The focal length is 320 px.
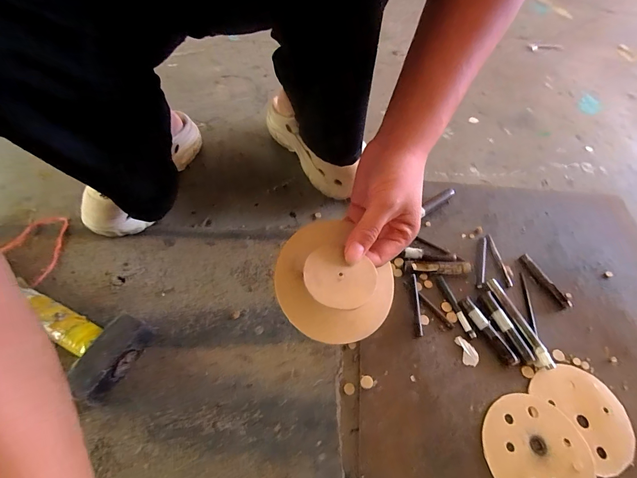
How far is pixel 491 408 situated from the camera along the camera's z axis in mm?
352

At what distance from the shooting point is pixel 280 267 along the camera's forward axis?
277mm

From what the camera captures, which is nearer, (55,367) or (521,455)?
(55,367)

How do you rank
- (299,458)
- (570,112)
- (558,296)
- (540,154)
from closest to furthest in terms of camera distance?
(299,458), (558,296), (540,154), (570,112)

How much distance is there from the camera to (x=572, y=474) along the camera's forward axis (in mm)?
317

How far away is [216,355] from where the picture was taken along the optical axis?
386 mm

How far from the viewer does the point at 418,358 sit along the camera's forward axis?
378 mm

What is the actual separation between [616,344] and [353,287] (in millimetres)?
384

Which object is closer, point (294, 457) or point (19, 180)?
point (294, 457)

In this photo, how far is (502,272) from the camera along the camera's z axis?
0.445 m

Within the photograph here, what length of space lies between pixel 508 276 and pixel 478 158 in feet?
0.858

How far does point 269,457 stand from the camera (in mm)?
326

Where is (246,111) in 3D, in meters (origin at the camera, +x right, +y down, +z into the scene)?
(-0.151, -0.268, 0.662)

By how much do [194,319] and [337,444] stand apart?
227 mm

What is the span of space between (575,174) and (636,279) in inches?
8.66

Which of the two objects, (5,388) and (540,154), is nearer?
(5,388)

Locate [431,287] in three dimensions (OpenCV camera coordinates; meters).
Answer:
(0.155, 0.067, 0.434)

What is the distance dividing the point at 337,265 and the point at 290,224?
0.263 meters

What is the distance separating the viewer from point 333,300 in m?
0.238

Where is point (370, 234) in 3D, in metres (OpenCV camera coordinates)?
(0.042, -0.004, 0.257)

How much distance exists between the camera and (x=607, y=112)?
0.663 meters

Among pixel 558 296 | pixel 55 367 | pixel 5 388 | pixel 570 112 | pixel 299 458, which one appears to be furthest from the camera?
pixel 570 112

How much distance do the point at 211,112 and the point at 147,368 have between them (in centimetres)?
50.2
